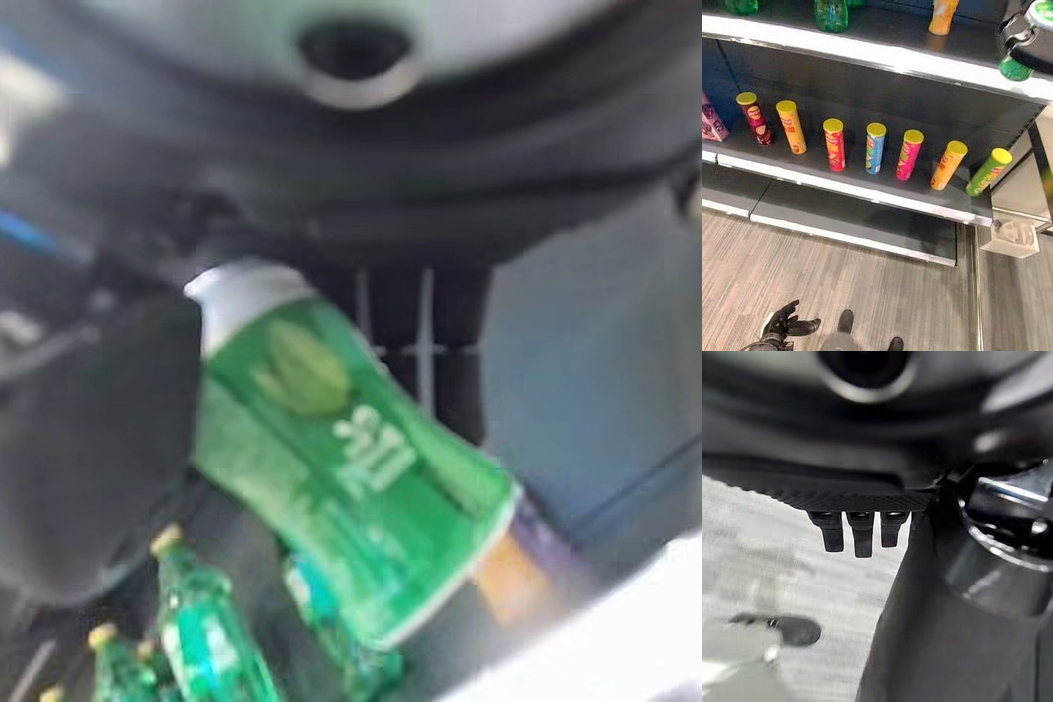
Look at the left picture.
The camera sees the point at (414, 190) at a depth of 61 millimeters.
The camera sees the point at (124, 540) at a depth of 91 millimeters.
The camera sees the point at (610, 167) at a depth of 60 millimeters.
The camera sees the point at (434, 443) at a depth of 99 millimeters.
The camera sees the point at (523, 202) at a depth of 65 millimeters.
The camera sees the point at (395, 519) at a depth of 94 millimeters.
